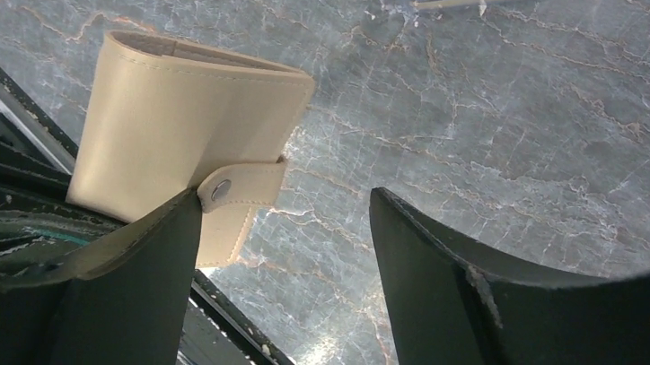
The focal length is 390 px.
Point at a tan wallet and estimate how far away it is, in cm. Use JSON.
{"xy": [197, 105], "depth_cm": 11.8}
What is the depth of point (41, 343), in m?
0.056
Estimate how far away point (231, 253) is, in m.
0.177
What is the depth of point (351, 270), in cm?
32.4
